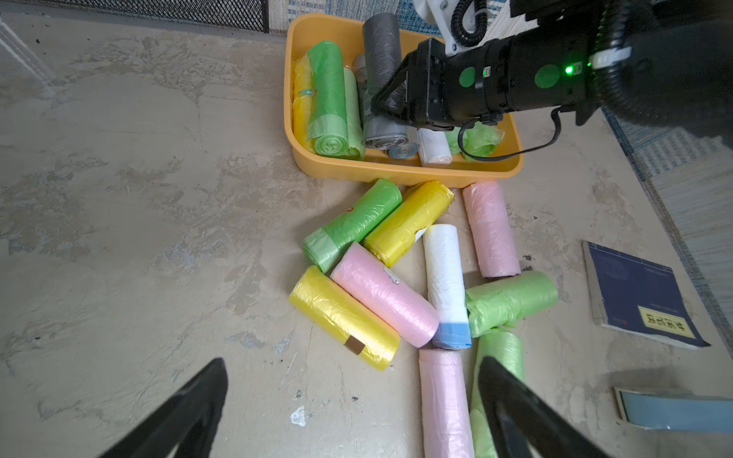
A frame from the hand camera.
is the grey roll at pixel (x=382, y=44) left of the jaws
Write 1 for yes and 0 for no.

0

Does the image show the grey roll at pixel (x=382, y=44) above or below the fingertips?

Above.

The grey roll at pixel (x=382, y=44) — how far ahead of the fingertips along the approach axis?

Around 331 mm.

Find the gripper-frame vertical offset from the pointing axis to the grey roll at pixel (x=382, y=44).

131 mm up.

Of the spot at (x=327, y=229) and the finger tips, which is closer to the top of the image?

The spot at (x=327, y=229).

